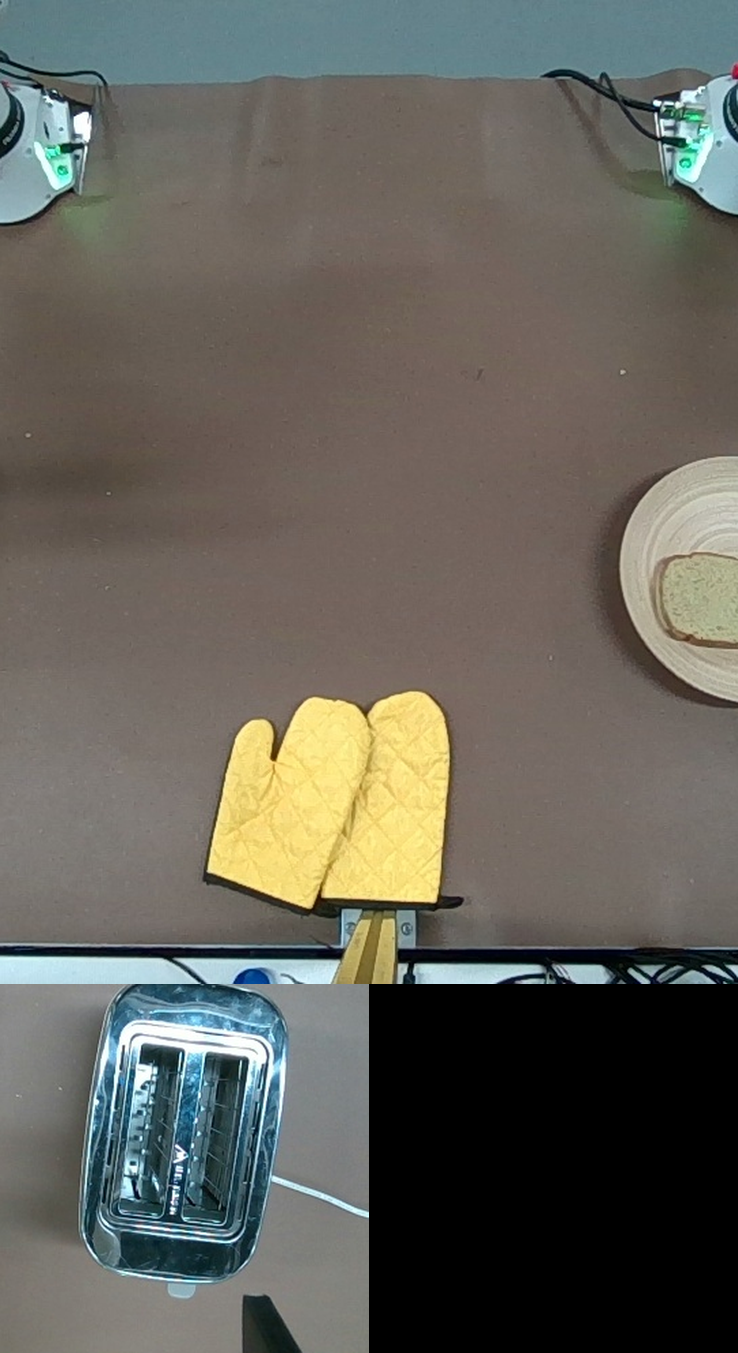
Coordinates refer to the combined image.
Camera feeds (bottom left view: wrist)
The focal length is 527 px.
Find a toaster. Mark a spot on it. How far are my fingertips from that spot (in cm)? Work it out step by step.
Where the fingertips would meet: at (88, 1306), depth ≈ 16.4 cm
Toaster: at (183, 1145), depth ≈ 42.0 cm
Ahead = object depth − fingertip depth = 42.0 − 16.4 = 25.6 cm
Right of the fingertips ≈ 5.9 cm
Down from the fingertips ≈ -3.6 cm
Total distance = √(ahead² + right² + down²) = √(25.6² + 5.9² + (-3.6)²) = 26.5 cm
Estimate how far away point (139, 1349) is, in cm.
62.2
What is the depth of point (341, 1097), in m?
0.603
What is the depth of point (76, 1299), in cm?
61.5
